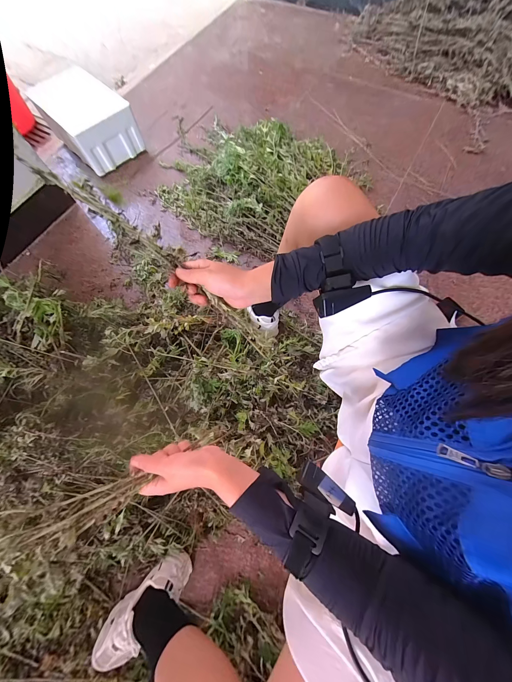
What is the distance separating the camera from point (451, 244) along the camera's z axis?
25.4cm

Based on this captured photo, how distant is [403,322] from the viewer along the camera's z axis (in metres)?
0.37

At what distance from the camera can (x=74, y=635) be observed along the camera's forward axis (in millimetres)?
562

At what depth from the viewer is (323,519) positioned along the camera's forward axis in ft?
0.92

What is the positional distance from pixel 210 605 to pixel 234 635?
76 mm

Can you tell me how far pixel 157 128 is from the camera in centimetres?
111.2

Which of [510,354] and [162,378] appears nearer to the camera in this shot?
[510,354]

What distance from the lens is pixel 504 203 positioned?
0.21 metres

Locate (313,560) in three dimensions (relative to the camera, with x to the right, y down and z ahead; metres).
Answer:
(0.058, 0.220, 0.251)

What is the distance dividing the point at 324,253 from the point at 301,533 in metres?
0.32

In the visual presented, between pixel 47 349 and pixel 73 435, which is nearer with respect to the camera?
pixel 73 435

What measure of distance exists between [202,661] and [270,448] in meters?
0.34

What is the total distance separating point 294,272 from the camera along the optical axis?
325 millimetres

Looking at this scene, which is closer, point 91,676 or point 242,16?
point 91,676

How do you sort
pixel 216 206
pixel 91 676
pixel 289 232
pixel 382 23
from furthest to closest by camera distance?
pixel 382 23
pixel 216 206
pixel 91 676
pixel 289 232

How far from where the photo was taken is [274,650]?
0.51 m

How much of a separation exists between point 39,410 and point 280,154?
1.00 m

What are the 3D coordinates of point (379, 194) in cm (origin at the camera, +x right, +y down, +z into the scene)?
(49.3, -58.6, 100.0)

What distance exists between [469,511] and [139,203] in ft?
4.06

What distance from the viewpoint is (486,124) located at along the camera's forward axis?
3.599ft

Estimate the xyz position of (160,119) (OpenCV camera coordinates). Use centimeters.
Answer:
(-42.3, -98.8, 111.3)

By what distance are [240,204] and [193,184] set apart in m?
0.23

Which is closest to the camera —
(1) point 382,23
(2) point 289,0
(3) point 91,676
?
(3) point 91,676
